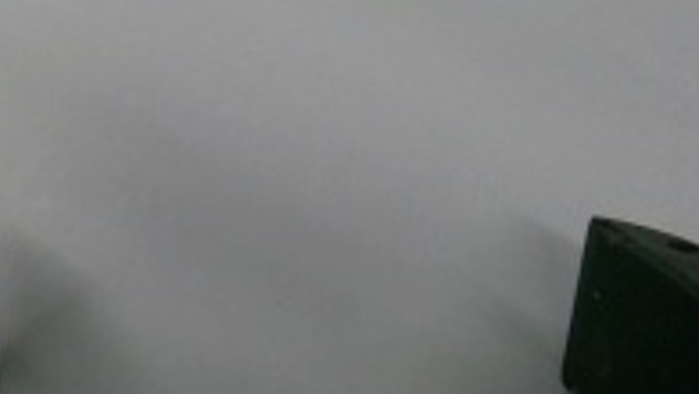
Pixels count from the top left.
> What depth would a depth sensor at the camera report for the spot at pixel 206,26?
It's about 114 mm away.
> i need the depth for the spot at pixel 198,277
92 mm, roughly.
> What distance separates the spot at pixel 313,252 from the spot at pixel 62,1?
The distance is about 56 mm.
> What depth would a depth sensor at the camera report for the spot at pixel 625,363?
The spot at pixel 625,363 sits about 84 mm away.
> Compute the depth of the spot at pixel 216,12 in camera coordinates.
Roughly 116 mm from the viewpoint.
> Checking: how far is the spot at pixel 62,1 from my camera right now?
Roughly 113 mm from the viewpoint.
